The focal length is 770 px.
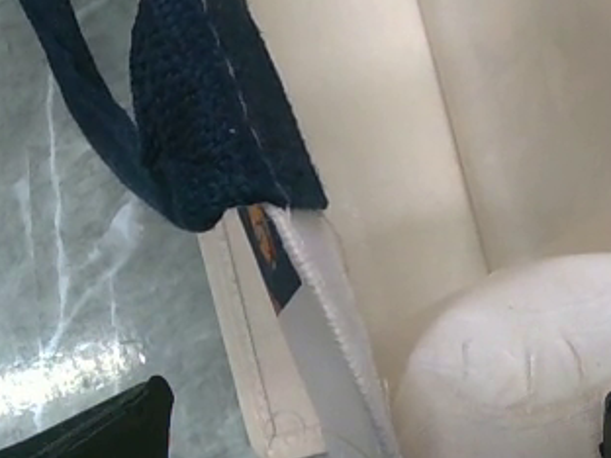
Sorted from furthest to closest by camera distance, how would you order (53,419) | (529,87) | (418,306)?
(418,306), (53,419), (529,87)

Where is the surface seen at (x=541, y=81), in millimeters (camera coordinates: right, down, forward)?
(90, -57, 291)

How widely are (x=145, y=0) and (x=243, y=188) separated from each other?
0.109ft

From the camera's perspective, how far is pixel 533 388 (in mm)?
157

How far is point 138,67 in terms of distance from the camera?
0.126m

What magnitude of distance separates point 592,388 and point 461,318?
0.036 m

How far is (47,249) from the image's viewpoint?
0.345 meters

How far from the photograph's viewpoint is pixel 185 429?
330 mm

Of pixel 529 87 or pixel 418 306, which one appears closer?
pixel 529 87

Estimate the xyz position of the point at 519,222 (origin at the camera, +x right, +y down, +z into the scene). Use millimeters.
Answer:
(92, -3, 324)

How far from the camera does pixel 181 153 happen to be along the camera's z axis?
0.394 ft

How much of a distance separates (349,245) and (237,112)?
0.805ft

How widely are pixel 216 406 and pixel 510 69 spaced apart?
189 millimetres

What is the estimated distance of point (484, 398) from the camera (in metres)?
0.157

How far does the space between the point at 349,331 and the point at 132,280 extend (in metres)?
0.235

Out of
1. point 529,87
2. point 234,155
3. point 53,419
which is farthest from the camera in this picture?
point 53,419

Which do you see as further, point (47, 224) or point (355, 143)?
point (355, 143)

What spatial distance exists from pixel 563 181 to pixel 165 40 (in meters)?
0.197

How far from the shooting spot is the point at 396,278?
35.8 cm

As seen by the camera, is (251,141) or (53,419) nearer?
(251,141)

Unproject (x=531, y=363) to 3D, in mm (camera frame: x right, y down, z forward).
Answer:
(49, 29, 161)

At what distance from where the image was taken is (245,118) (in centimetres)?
11.7

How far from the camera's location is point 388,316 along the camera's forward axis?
35.2cm
